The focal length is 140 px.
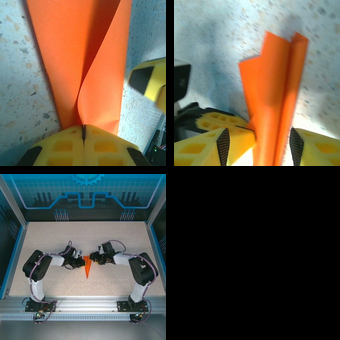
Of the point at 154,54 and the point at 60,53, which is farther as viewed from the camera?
the point at 154,54

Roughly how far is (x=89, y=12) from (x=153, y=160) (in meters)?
0.454

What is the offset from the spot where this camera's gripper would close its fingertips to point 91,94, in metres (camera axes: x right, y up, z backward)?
(0.005, 0.025, -0.005)

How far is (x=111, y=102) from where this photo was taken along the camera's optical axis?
12.2 centimetres

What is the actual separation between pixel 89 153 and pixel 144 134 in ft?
1.010

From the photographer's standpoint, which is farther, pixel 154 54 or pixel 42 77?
pixel 154 54

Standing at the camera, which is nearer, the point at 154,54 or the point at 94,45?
the point at 94,45

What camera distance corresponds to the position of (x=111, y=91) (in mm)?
117

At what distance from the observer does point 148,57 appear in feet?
0.677

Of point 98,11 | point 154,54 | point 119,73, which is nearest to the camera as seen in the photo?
point 98,11

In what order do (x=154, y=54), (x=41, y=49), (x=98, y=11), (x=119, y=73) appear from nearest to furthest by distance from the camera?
(x=41, y=49) < (x=98, y=11) < (x=119, y=73) < (x=154, y=54)

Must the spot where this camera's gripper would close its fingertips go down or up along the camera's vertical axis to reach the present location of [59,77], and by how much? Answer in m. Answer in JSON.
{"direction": "up", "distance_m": 0.037}

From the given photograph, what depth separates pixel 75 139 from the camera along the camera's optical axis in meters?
0.070

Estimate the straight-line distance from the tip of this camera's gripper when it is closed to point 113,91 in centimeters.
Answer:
4.5

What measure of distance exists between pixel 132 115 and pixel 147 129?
160 millimetres

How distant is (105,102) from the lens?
0.375 ft

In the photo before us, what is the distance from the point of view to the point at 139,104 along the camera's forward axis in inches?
8.77

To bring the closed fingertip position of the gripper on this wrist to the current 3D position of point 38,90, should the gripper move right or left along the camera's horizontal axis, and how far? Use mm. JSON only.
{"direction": "left", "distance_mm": 23}

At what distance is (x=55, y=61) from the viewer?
0.069 meters

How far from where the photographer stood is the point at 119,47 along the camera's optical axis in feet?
0.374

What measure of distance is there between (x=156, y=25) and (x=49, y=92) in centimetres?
20.5

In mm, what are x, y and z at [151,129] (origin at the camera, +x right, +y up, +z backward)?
(201, -135, -389)

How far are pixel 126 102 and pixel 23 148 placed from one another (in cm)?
13.4

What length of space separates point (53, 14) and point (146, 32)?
0.507 ft

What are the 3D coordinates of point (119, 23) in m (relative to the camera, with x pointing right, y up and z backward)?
(0.030, 0.048, -0.108)

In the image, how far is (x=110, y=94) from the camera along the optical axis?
0.118 m

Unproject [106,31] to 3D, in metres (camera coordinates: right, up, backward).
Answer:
(0.017, 0.037, -0.096)
